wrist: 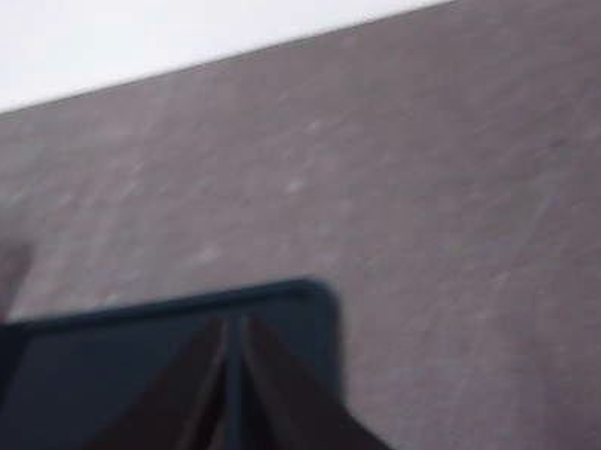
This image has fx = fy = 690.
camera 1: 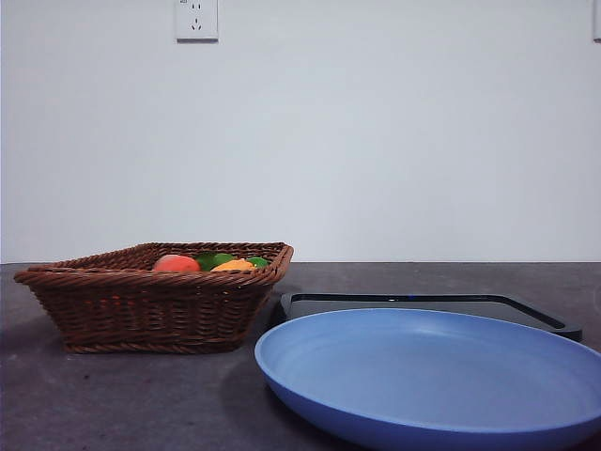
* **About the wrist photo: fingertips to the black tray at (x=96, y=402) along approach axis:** 9 in
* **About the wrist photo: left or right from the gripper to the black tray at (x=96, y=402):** left
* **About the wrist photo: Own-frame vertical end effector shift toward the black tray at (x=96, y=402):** down
